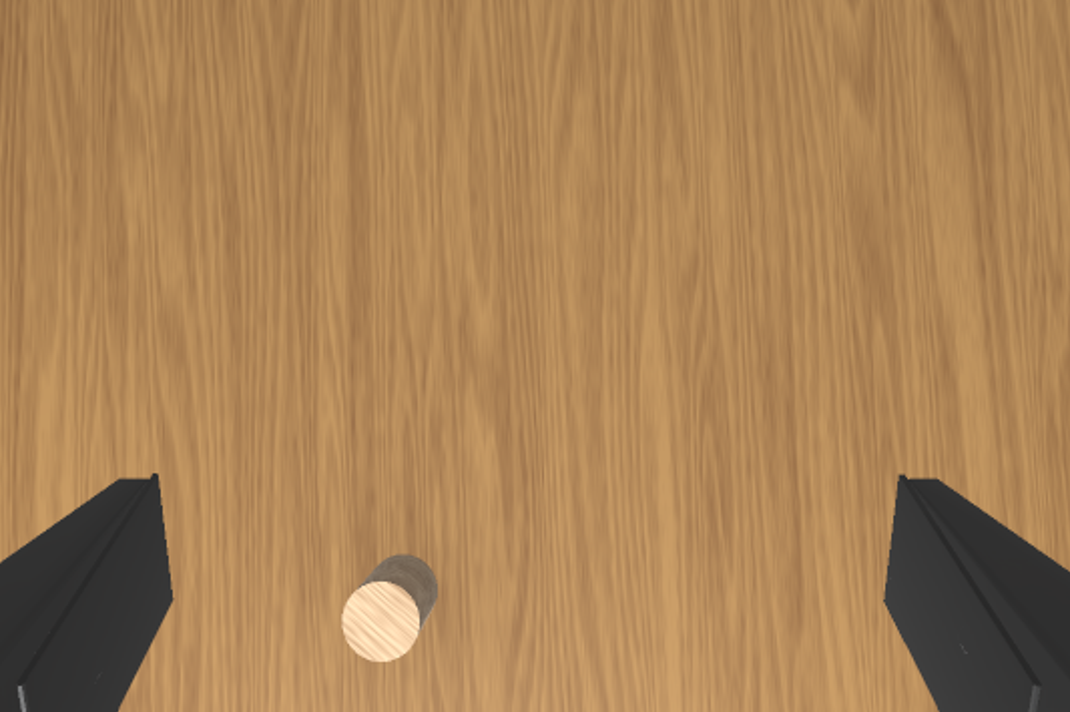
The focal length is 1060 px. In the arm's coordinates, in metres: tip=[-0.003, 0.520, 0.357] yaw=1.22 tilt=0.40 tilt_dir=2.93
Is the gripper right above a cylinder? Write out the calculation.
Cylinder: at (390, 608)
Going straight down, the gripper lands at: (572, 383)
Error right in the image ~ -0.064 m
Error up in the image ~ -0.077 m
Image right, in the arm's axes = (cos(yaw), sin(yaw)) = (cos(1.22), sin(1.22)) = (0.344, 0.939)
Image up, in the arm's axes = (-sin(yaw), cos(yaw)) = (-0.939, 0.344)
Move = error right * image right + error up * image up = -0.064 * (0.344, 0.939) + (-0.077) * (-0.939, 0.344) = (0.050, -0.087) m
New position = tip + move = (-0.003, 0.520) + (0.050, -0.087) = (0.047, 0.433) m
Distance to move = sqrt(0.050**2 + (-0.087)**2) = 0.100 m
Lined up (within 0.02 m)? 0.100 >= 0.02, so no
